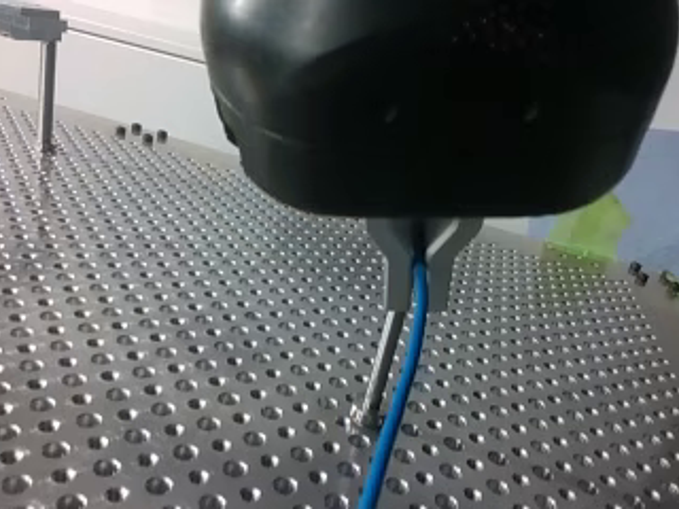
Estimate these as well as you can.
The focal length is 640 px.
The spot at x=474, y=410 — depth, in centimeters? 31.4 cm.
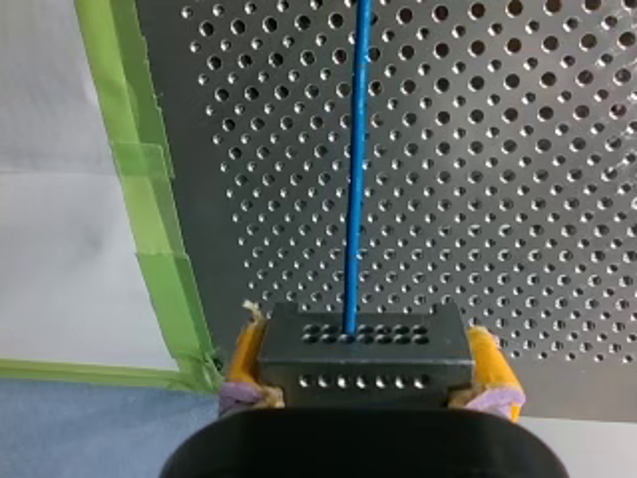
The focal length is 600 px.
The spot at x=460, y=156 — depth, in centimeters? 37.8 cm.
